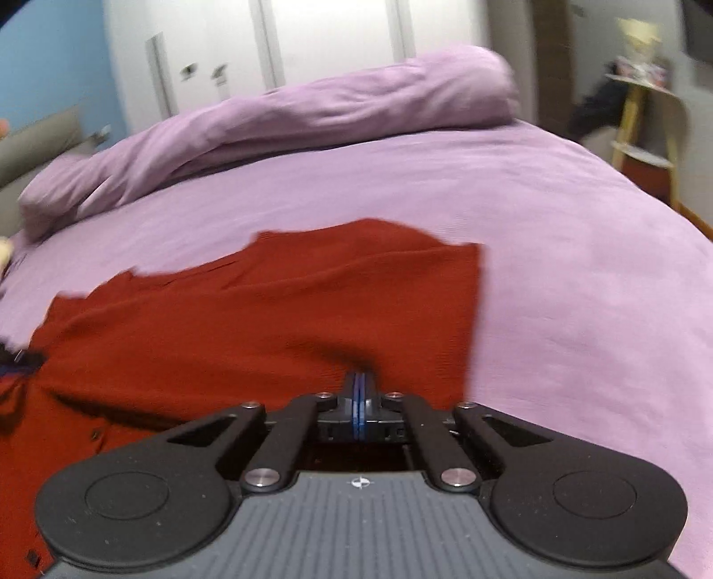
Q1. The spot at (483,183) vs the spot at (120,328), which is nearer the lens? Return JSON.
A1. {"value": "spot at (120,328)"}

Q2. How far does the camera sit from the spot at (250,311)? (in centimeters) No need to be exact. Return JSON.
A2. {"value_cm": 21}

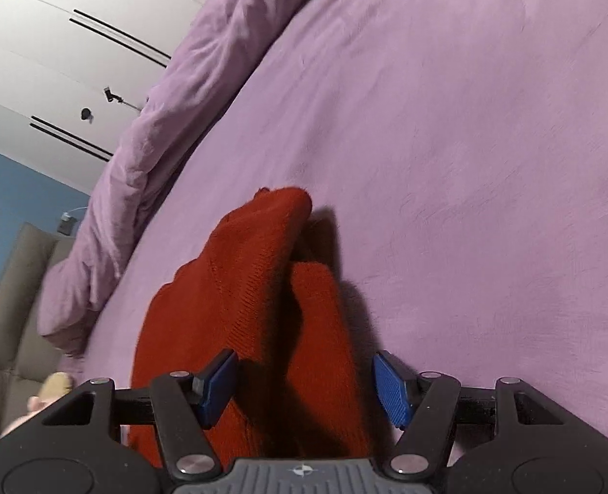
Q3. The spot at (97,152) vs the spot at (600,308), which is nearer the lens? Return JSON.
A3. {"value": "spot at (600,308)"}

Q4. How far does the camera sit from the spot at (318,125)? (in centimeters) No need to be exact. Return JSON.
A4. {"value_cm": 29}

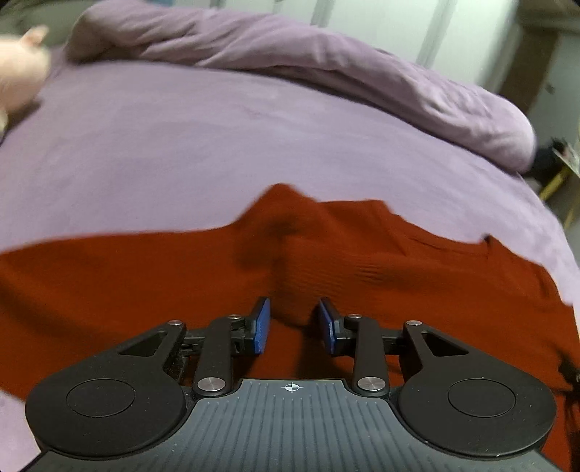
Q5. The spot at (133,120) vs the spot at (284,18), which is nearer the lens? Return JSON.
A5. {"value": "spot at (133,120)"}

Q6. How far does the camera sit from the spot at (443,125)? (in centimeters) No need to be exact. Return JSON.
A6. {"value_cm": 59}

